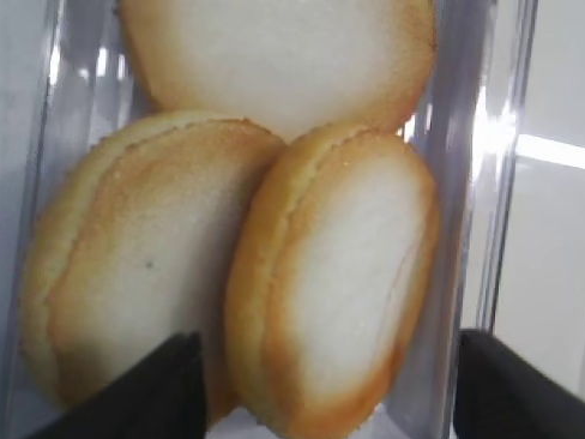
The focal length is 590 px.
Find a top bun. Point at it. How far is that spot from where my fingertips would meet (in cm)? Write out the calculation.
Where the fingertips would meet: at (329, 396), depth ≈ 12.1 cm
Top bun: at (295, 66), depth ≈ 18.0 cm
Ahead = object depth - fingertip depth = 18.0 - 12.1 = 5.9 cm
Right of the fingertips ≈ -1.0 cm
Down from the fingertips ≈ -8.7 cm
Total distance = √(ahead² + right² + down²) = √(5.9² + (-1.0)² + (-8.7)²) = 10.6 cm
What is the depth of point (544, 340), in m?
0.247
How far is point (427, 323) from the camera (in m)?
0.211
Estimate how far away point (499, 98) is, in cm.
23.3
